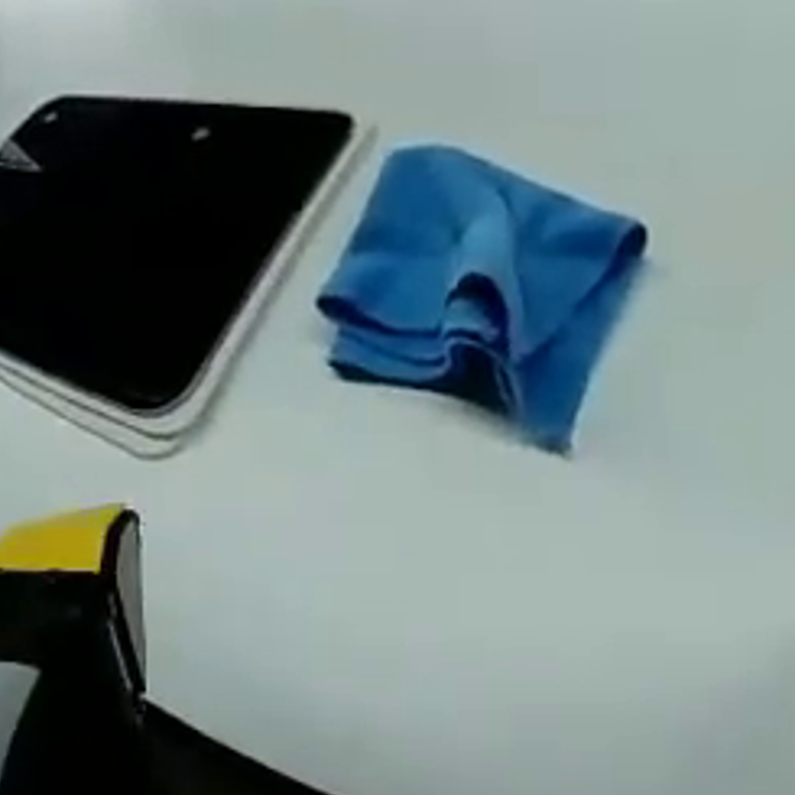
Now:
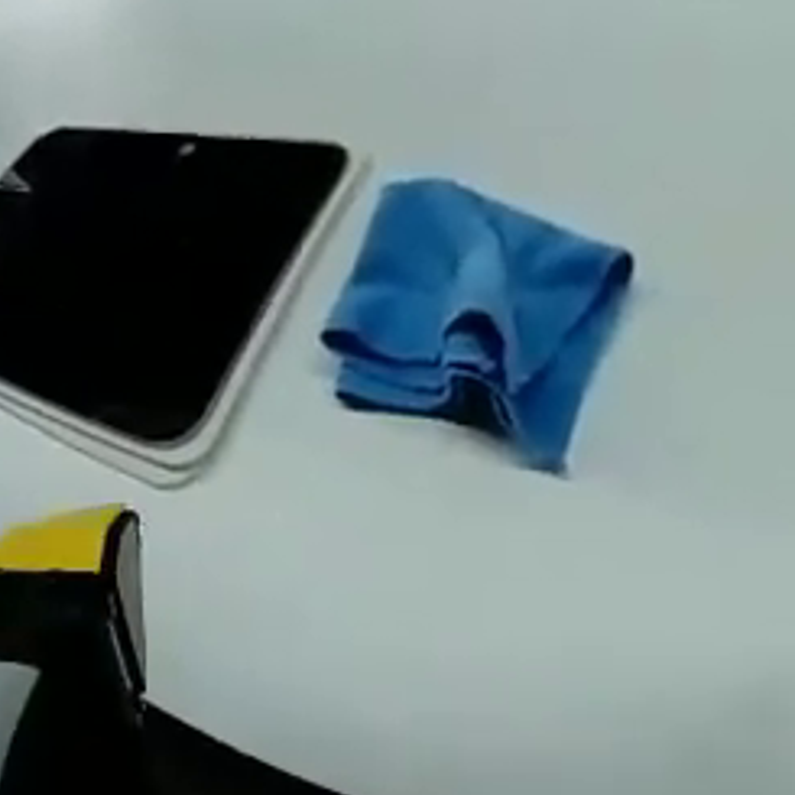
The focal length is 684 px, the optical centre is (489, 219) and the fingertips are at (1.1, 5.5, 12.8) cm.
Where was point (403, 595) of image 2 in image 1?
[394, 578]
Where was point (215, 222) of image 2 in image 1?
[217, 191]
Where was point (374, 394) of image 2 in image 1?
[371, 364]
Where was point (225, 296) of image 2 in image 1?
[222, 264]
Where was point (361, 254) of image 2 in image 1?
[362, 221]
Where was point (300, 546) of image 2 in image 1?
[288, 522]
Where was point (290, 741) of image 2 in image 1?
[284, 741]
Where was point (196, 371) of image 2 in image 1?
[189, 339]
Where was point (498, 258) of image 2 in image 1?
[506, 227]
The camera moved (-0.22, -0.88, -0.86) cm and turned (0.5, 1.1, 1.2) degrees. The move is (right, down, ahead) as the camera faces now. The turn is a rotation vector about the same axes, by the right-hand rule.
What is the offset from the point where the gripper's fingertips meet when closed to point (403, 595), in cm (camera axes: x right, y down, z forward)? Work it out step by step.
In image 1: (394, 578)
Lens distortion: significant, but it mostly cancels in the depth
With the camera's turn undone = (394, 578) rotated by (-0.5, -1.1, -1.2) degrees = (388, 589)
Parallax in x = 388 − 403 = -15 px
Pixels from centre = 388 − 489 = -101 px
Depth = (focal length × move right − pixels from centre × move ahead) / parallax = (684 × (-0.22) − (-101) × (-0.86)) / (-15) = (-150.48 − 86.86) / (-15) = -237.34 / (-15) = 15.8 cm
Right of the camera ≈ -2.2 cm
Down from the camera ≈ 9.8 cm
Offset = (right, down, depth) − fingertips = (-2.2, 9.8, 15.8) − (1.1, 5.5, 12.8) = (-3.3, 4.3, 3.0) cm
Between the fingers? no
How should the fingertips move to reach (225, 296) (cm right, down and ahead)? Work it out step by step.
In image 1: (222, 264)
Lens distortion: too large to triangulate
Estimated depth ≈ 24.3 cm
Right of the camera ≈ -10.0 cm
Down from the camera ≈ 2.9 cm
Offset = (right, down, depth) − fingertips = (-10.0, 2.9, 24.3) − (1.1, 5.5, 12.8) = (-11.1, -2.6, 11.5) cm
Between the fingers? no
